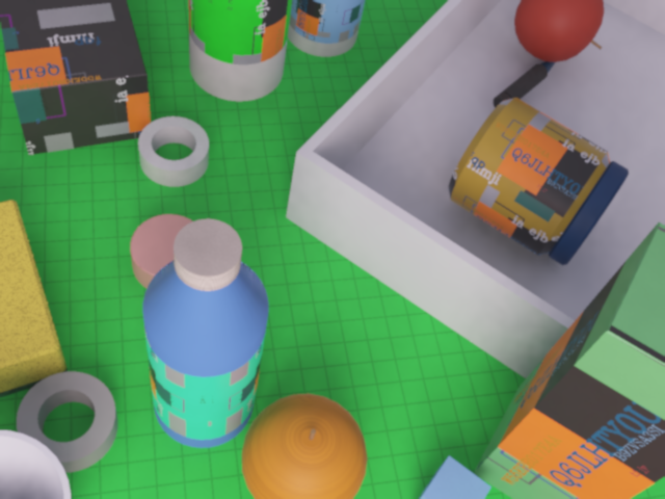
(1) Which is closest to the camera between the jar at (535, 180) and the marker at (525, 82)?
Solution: The jar.
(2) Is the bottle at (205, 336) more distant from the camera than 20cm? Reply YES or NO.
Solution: YES.
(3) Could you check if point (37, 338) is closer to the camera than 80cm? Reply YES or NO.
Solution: YES.
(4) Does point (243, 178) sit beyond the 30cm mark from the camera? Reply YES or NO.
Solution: YES.
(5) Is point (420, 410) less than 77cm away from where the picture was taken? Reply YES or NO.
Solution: YES.
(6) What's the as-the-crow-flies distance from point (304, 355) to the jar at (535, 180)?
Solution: Around 19.1cm.
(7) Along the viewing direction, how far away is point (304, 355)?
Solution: Around 53.7cm.
